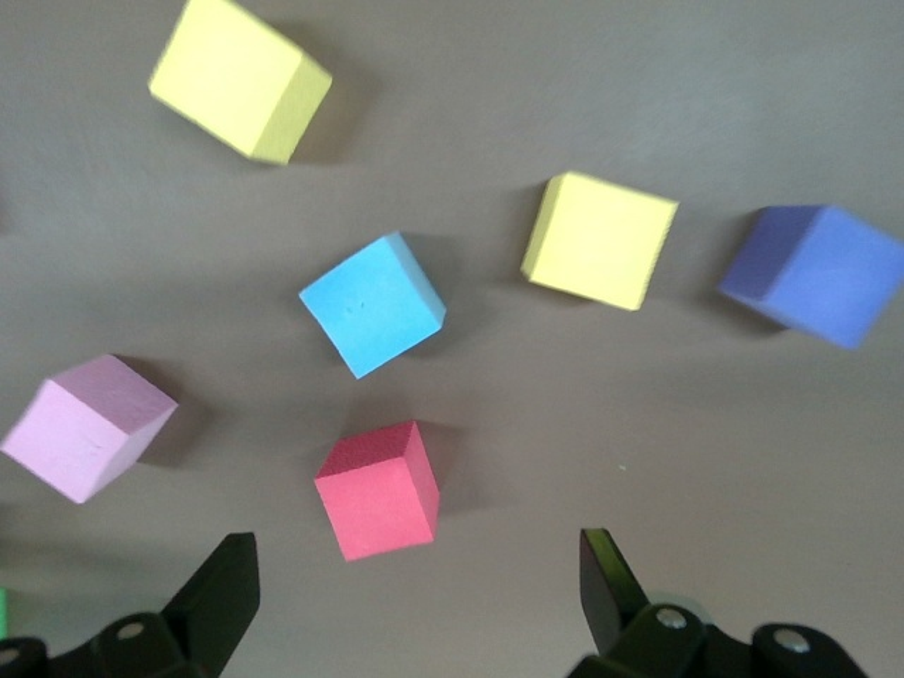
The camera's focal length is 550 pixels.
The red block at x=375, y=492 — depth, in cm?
33.6 cm.
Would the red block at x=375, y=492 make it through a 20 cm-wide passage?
Yes.
